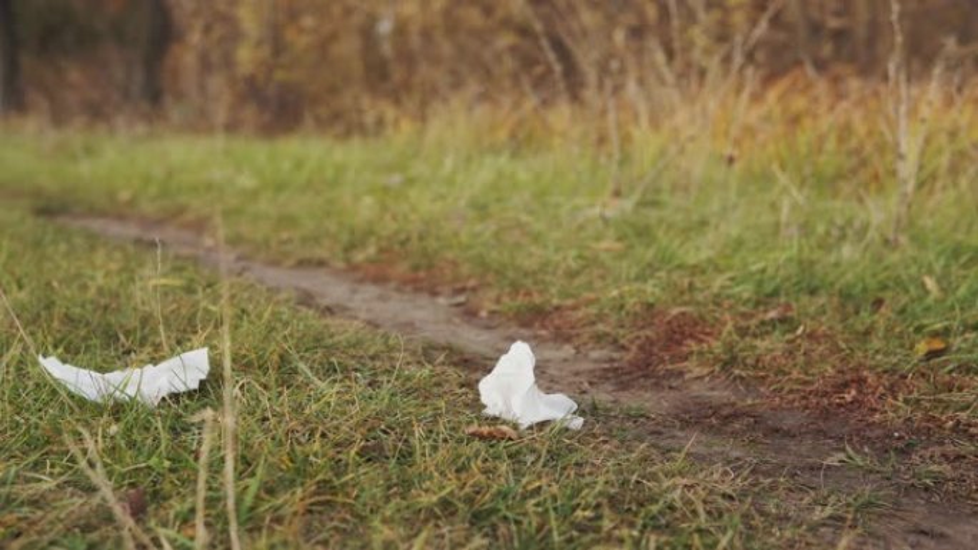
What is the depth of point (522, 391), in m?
2.258
